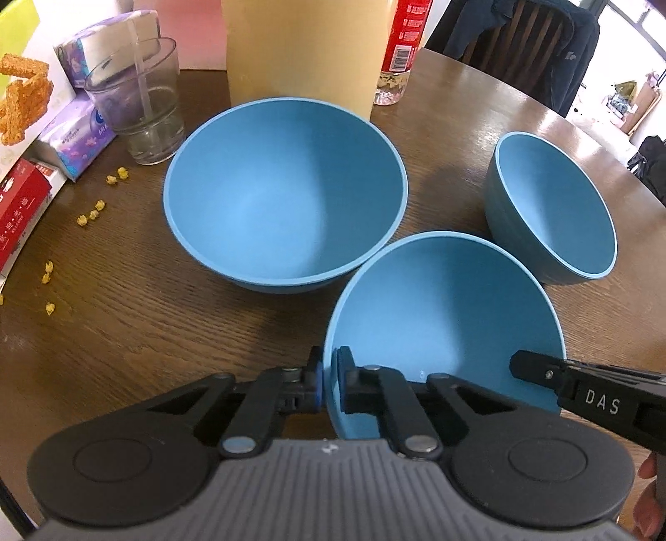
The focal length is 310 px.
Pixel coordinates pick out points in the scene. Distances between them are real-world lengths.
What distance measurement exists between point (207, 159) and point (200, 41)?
264mm

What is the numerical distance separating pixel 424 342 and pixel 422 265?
0.054 m

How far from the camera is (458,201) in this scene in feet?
0.896

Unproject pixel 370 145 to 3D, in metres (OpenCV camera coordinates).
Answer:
(0.027, -0.093, 0.202)

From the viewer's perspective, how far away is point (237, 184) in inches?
8.77

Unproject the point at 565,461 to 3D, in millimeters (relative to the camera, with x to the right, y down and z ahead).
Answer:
(49, 38, 43)

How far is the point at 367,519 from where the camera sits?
0.129 ft

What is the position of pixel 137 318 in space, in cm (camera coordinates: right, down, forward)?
(-14.6, 2.9, 20.0)

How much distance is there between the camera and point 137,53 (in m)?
0.184

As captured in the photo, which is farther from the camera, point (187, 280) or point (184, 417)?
point (187, 280)

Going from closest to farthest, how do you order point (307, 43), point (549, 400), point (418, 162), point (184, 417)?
point (184, 417) < point (549, 400) < point (307, 43) < point (418, 162)

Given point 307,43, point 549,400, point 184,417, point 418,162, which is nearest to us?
point 184,417

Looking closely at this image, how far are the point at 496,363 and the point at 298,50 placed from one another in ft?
0.835

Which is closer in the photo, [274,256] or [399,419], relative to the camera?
[399,419]

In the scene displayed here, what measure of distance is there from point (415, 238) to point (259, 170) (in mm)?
136

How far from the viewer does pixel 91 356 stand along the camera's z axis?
183mm

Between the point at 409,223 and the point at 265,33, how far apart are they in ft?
0.623

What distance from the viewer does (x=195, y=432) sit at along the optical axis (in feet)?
0.201

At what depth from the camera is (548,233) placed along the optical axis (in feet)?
0.870

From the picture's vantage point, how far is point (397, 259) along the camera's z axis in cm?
17.4

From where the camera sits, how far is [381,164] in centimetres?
19.8

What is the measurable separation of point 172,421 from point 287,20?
219 millimetres

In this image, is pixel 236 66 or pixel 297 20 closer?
pixel 297 20
